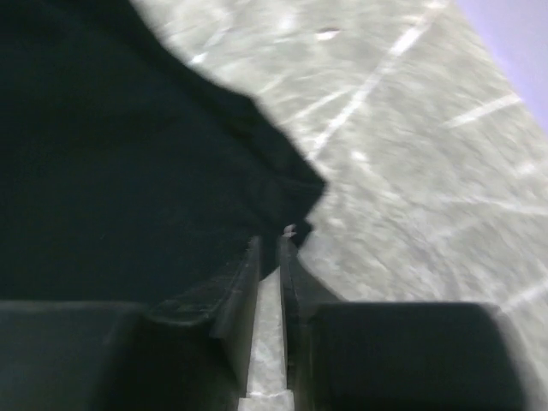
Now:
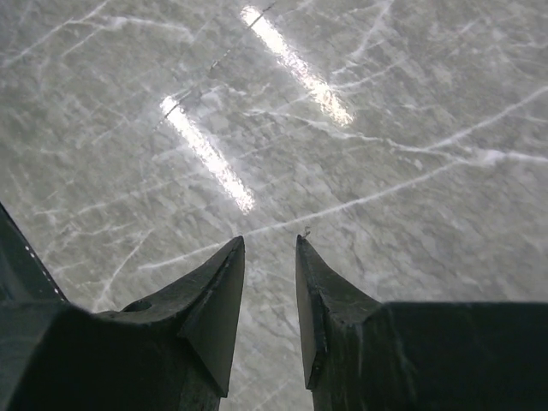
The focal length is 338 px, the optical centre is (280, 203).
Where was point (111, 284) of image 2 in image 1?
out of view
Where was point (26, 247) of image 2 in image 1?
out of view
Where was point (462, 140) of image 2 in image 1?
out of view
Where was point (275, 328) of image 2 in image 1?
out of view
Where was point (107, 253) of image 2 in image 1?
out of view
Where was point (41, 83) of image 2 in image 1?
out of view
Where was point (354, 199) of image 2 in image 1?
out of view
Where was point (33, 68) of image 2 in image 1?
out of view
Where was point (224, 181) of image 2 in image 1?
out of view
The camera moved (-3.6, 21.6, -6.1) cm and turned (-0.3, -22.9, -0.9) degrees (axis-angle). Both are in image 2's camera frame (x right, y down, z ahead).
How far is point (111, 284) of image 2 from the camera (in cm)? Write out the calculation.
Same point in image 1: out of view, so can't triangulate
Depth ≈ 37.4 cm
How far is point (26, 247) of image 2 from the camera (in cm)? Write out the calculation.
Same point in image 1: out of view, so can't triangulate
Depth ≈ 40.2 cm
